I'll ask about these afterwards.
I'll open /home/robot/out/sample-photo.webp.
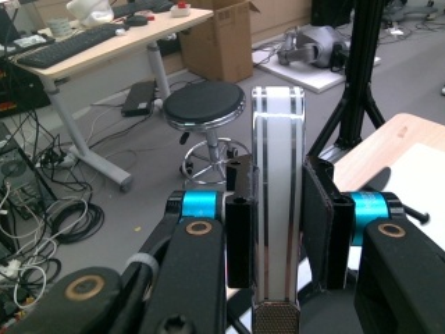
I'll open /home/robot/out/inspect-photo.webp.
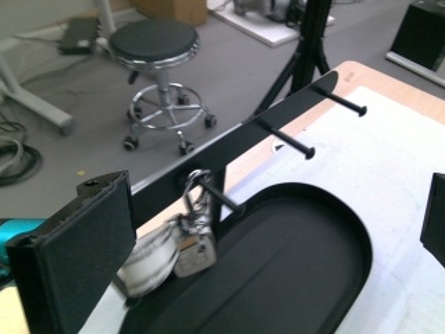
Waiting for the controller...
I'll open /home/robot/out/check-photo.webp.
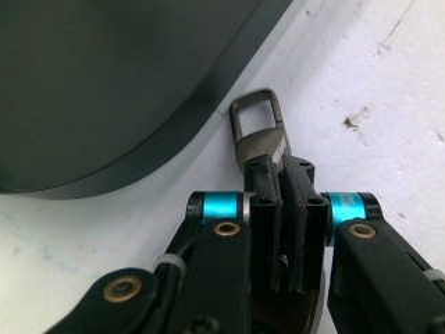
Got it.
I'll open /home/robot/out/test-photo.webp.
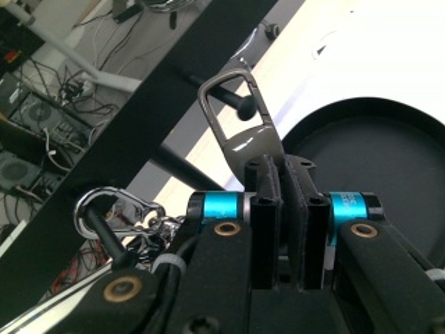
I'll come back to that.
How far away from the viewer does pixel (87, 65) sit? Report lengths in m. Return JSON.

{"value_m": 1.53}

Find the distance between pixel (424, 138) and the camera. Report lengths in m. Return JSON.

{"value_m": 0.24}

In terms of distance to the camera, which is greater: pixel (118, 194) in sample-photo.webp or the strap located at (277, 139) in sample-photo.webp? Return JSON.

{"value": "pixel (118, 194) in sample-photo.webp"}

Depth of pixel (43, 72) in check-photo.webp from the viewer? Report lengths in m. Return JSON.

{"value_m": 0.15}

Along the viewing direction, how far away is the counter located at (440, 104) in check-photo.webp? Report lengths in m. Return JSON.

{"value_m": 0.12}

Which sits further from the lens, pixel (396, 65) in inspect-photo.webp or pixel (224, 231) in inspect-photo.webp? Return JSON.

{"value": "pixel (396, 65) in inspect-photo.webp"}

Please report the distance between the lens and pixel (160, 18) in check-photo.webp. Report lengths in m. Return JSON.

{"value_m": 0.15}

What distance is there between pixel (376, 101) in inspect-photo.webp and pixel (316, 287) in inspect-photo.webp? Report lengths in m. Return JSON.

{"value_m": 0.39}

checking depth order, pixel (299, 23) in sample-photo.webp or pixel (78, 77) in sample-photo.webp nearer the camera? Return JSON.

{"value": "pixel (78, 77) in sample-photo.webp"}

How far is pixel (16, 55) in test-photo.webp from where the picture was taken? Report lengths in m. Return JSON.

{"value_m": 2.21}

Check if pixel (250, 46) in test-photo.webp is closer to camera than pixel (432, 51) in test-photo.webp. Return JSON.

{"value": false}

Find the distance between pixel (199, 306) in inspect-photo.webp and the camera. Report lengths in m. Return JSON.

{"value_m": 0.30}

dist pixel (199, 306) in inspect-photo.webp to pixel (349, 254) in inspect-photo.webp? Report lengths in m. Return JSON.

{"value_m": 0.18}

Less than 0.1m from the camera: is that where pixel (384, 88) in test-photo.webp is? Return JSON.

{"value": false}

